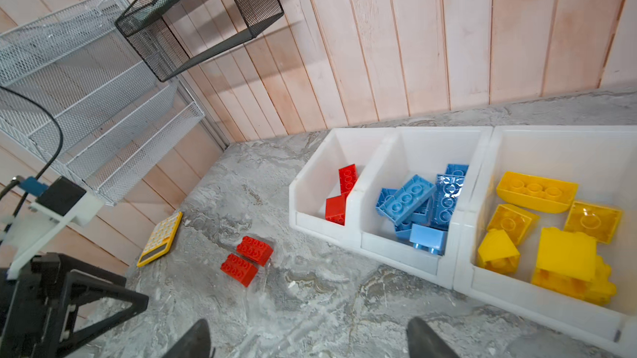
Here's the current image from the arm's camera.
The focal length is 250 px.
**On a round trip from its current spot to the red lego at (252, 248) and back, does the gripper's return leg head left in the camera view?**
no

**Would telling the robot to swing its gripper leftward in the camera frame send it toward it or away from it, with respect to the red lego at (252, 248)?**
toward it

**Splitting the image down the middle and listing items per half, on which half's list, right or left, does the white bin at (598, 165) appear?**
right

